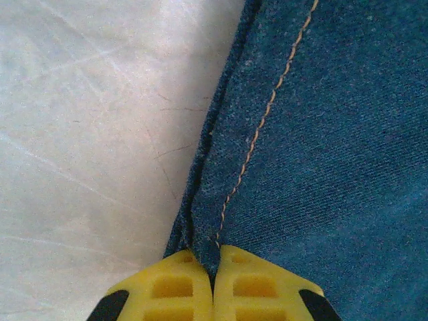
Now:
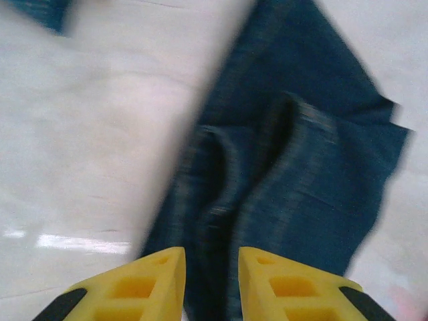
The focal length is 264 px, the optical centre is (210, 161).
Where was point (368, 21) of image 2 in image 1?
out of view
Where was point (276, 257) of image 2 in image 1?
on the gripper
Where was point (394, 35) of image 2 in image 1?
out of view
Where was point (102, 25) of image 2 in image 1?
out of view
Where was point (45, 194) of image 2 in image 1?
out of view
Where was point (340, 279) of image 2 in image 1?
on the gripper
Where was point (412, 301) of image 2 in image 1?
out of view
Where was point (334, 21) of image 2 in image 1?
out of view
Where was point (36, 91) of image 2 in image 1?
out of view
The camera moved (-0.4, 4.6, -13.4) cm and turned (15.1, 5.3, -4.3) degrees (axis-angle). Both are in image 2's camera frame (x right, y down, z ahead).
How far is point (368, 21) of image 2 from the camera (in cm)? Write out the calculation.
Same point in image 1: out of view, so can't triangulate
Estimated depth ~ 25.2 cm
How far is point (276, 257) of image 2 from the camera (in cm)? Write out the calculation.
Same point in image 1: it moves with the camera, so can't triangulate
Estimated depth ~ 8.0 cm
